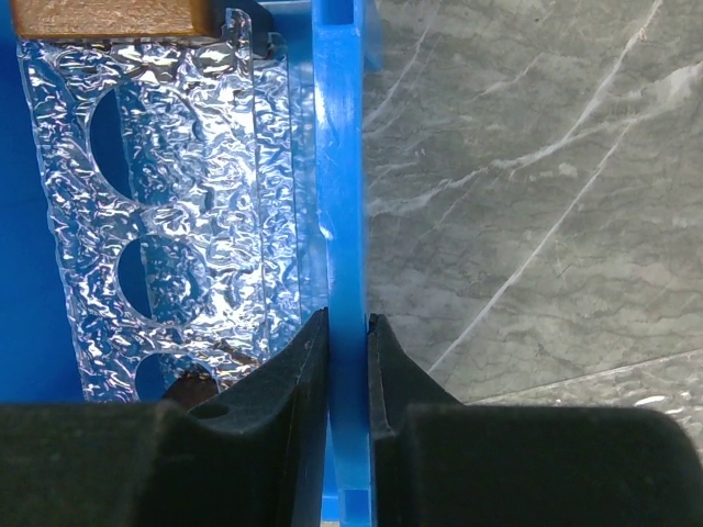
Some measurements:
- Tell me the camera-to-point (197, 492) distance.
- 43 millimeters
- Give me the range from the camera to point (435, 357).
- 248 millimeters
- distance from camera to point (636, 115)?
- 202 millimeters
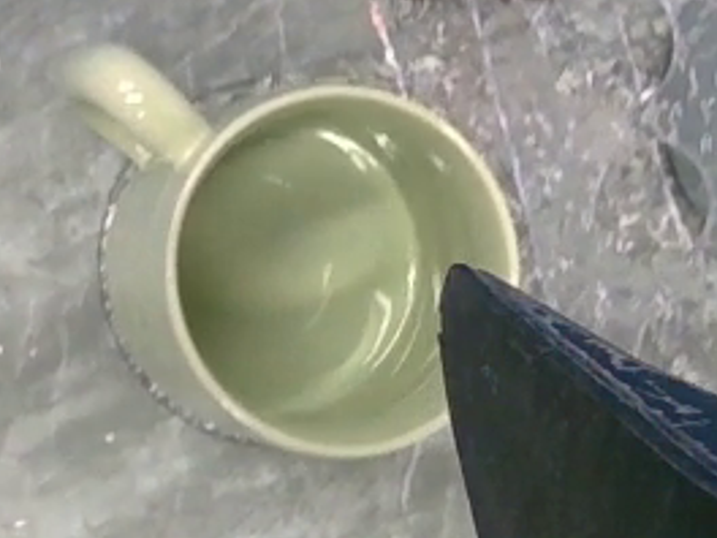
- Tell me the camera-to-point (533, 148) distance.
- 405 millimeters
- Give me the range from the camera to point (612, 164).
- 414 millimeters
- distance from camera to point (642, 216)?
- 418 millimeters
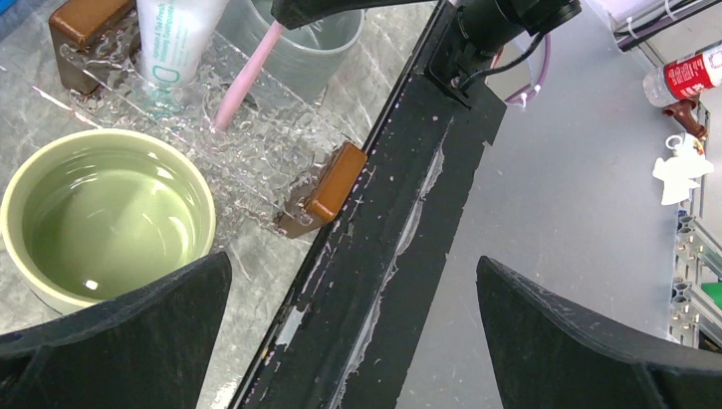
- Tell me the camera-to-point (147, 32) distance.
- 230 millimeters
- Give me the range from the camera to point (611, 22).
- 696 millimeters
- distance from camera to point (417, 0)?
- 172 millimeters
